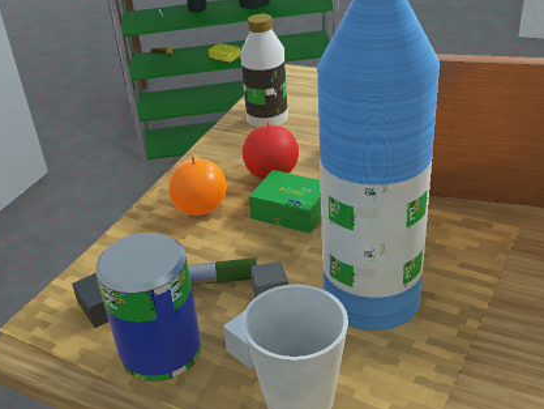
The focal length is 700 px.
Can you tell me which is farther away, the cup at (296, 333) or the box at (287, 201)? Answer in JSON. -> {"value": "box"}
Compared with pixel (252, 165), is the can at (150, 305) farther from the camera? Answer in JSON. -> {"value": false}
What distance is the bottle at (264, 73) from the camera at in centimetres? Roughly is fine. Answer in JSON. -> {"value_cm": 89}
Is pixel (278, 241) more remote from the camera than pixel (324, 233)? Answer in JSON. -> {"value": true}
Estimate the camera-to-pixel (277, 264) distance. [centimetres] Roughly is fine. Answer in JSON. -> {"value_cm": 66}
